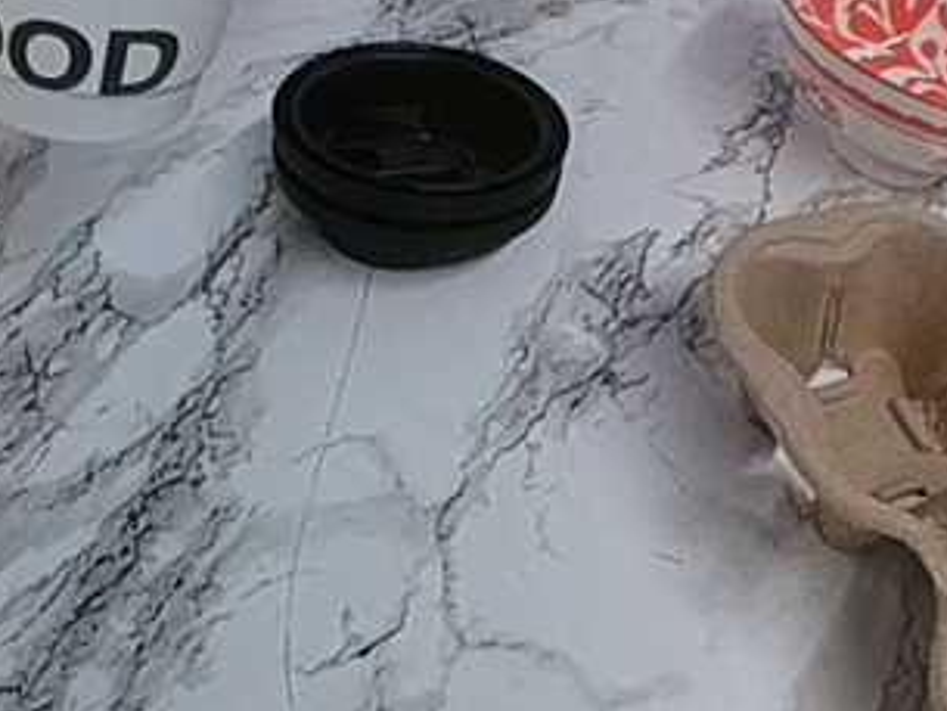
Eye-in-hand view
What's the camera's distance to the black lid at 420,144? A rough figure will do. 13 in from the camera.
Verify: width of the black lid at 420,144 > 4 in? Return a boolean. false
